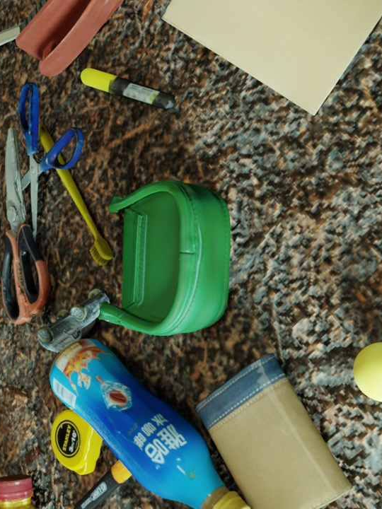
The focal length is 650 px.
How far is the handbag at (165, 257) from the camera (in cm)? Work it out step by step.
Edge pixels: (165, 181), (165, 335)
Real span parallel to the image plane ≈ 13.3 cm
Span in pixels = 335 - 181 = 154 px
Distance from the camera = focal length × real span / span in pixels = 650 × 13.3 / 154 = 56.1 cm
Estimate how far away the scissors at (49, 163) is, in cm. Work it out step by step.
Edge pixels: (26, 83), (36, 235)
Real span parallel to the image plane ≈ 16.4 cm
Span in pixels = √((36 - 26)² + (235 - 83)²) = 152 px
Distance from the camera = focal length × real span / span in pixels = 650 × 16.4 / 152 = 70.1 cm
